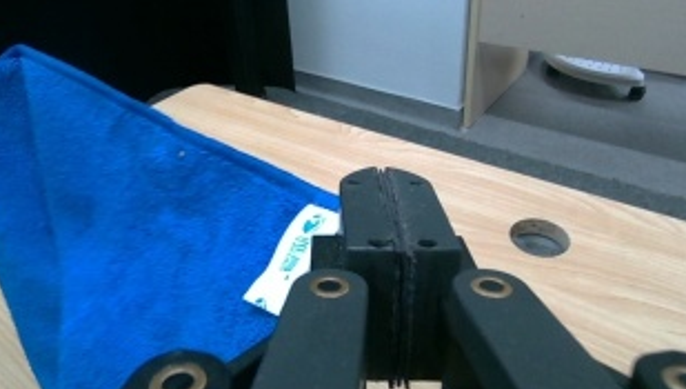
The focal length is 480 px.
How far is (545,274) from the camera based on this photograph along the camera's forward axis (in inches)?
15.38

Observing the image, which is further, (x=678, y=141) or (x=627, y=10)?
(x=678, y=141)

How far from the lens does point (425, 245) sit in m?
0.08

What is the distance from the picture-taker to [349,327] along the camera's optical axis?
0.06 metres

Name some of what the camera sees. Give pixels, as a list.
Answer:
- cloth [89, 234]
- label [294, 254]

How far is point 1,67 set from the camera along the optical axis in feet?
0.77

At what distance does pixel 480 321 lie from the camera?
0.205 ft

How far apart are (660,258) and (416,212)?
1.286ft

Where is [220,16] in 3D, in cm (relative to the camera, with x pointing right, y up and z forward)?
(-43.0, 62.7, 167.3)

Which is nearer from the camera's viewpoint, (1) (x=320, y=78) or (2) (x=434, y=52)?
(2) (x=434, y=52)

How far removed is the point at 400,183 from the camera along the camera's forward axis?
109mm

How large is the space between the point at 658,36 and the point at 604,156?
39.5 cm

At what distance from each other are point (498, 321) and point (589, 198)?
453 mm

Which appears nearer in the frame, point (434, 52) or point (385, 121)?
point (434, 52)

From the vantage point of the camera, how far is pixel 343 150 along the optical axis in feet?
1.85

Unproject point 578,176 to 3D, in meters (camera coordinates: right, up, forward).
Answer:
(0.701, 0.054, 1.437)

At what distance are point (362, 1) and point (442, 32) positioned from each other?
32.5cm

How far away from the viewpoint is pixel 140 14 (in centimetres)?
145.6
